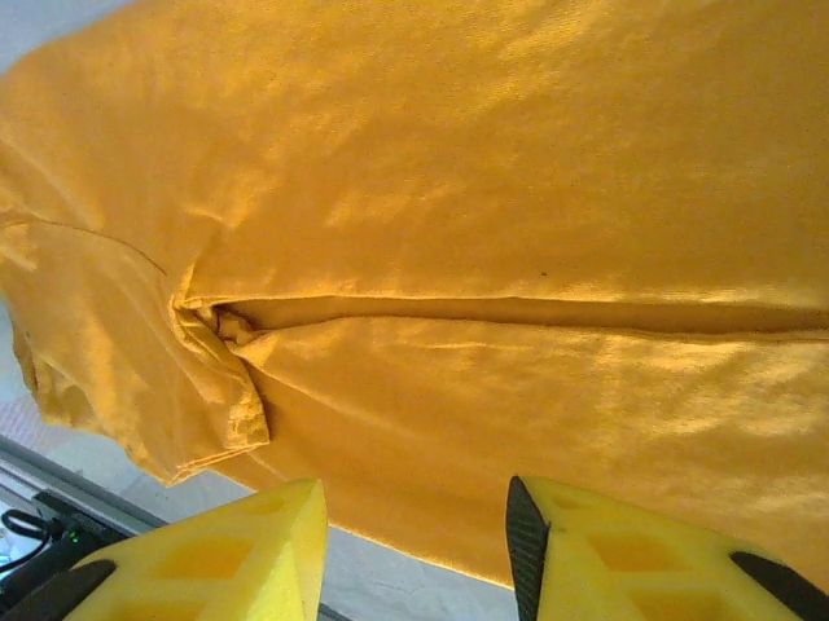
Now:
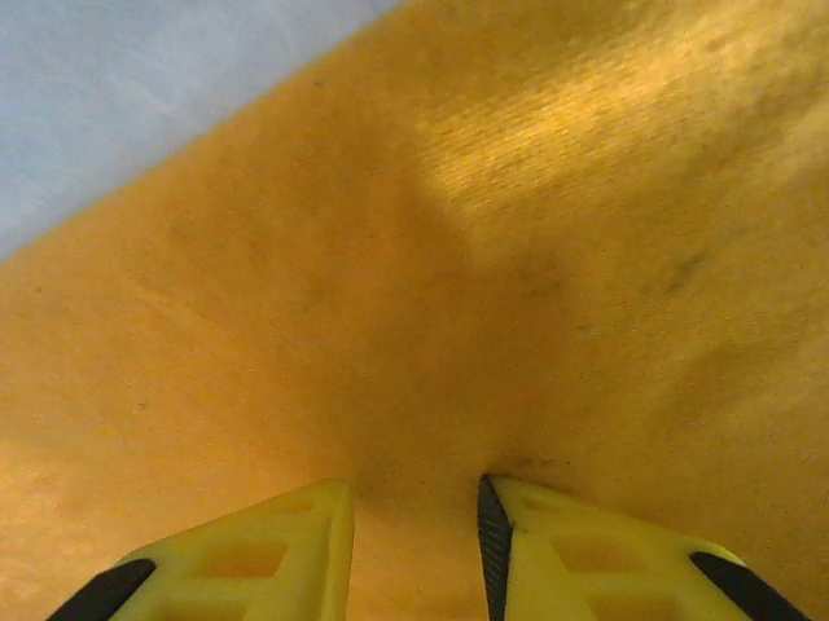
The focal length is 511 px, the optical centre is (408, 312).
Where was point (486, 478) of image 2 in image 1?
on the gripper
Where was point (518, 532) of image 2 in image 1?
on the gripper
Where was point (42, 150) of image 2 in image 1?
out of view
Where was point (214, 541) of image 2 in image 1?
on the gripper
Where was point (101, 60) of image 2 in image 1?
out of view
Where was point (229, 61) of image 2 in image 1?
out of view
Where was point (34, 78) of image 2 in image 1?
out of view
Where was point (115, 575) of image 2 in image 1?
on the gripper
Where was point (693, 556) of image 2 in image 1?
on the gripper
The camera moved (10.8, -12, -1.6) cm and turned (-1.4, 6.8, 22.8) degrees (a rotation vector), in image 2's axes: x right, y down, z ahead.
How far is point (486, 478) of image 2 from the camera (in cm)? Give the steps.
In image 1: it moves with the camera, so can't triangulate
Depth by eye ≈ 8.8 cm
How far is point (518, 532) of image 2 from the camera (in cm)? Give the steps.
In image 1: it moves with the camera, so can't triangulate
Depth by eye ≈ 6.9 cm
